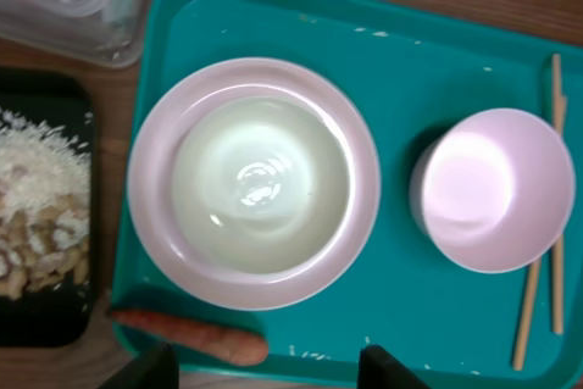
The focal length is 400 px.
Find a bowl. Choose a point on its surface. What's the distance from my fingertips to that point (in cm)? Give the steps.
Where the fingertips would meet: at (265, 360), depth ≈ 9.5 cm
Bowl: at (492, 187), depth ≈ 32.9 cm
Forward = object depth - fingertip depth = 32.9 - 9.5 = 23.4 cm
Right of the fingertips ≈ 18.7 cm
Down from the fingertips ≈ -6.2 cm
Distance = √(forward² + right² + down²) = √(23.4² + 18.7² + (-6.2)²) = 30.6 cm
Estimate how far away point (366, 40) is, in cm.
30.9
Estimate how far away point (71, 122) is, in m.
0.292
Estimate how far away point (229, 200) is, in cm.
30.4
